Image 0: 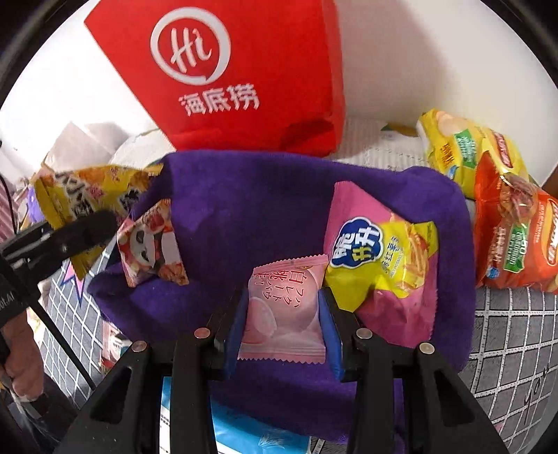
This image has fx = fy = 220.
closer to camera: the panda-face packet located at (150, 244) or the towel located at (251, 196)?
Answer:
The panda-face packet.
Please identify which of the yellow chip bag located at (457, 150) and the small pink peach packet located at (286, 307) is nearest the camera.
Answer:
The small pink peach packet.
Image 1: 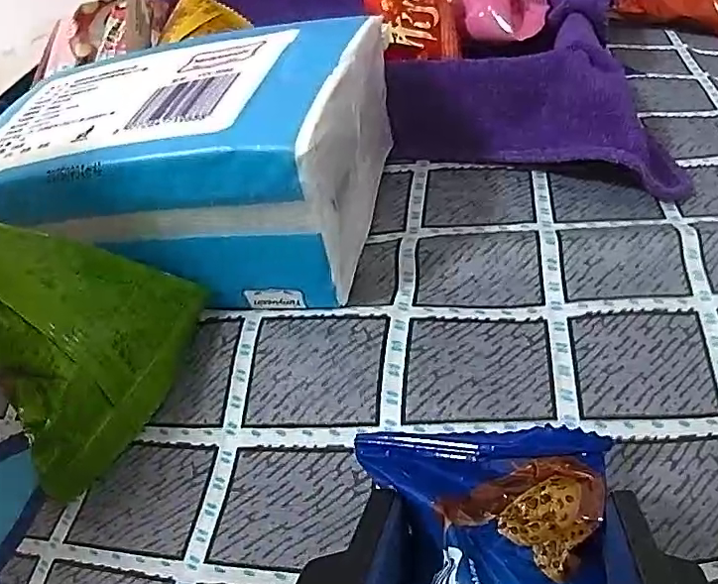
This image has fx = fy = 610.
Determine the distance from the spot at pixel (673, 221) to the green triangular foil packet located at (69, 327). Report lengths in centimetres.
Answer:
17.8 centimetres.
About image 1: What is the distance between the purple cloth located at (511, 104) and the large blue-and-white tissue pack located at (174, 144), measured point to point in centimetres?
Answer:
11.6 centimetres.
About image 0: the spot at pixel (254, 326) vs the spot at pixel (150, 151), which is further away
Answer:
The spot at pixel (150, 151).
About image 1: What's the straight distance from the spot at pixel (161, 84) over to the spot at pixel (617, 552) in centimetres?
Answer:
17.7 centimetres.
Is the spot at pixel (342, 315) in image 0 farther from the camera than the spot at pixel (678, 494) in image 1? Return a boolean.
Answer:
False
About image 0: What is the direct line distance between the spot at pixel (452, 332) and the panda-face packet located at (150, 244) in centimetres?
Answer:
24.7 centimetres.
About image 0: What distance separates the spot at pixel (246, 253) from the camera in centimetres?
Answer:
19.0 centimetres.
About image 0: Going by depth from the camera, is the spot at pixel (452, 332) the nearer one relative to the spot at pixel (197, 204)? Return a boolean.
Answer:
True
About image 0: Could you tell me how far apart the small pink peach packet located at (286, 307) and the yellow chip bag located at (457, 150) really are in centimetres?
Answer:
20.8 centimetres.
